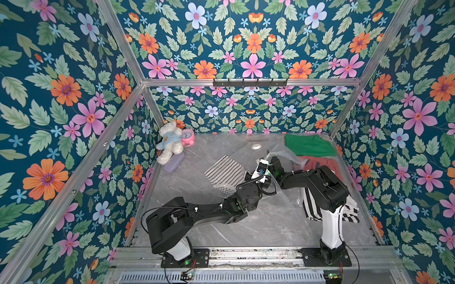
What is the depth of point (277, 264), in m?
0.738
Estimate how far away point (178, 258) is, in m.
0.611
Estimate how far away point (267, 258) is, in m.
0.760
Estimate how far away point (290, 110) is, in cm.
112.3
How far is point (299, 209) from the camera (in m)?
0.892
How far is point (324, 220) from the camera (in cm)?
61.3
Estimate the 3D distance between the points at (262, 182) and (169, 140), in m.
0.707
